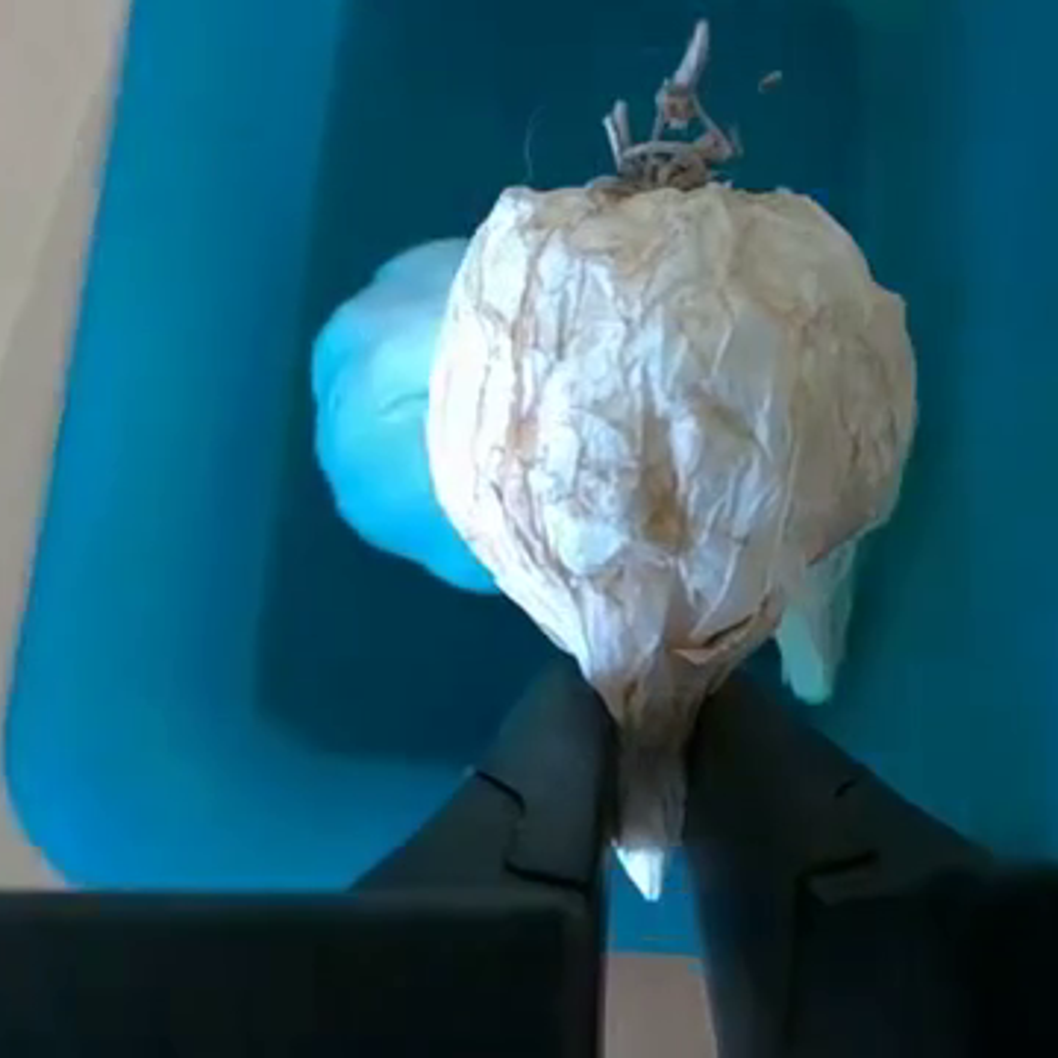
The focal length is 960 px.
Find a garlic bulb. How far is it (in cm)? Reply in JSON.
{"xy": [671, 412], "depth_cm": 8.6}
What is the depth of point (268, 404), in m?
0.17
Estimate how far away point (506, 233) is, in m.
0.09
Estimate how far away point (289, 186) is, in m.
0.18
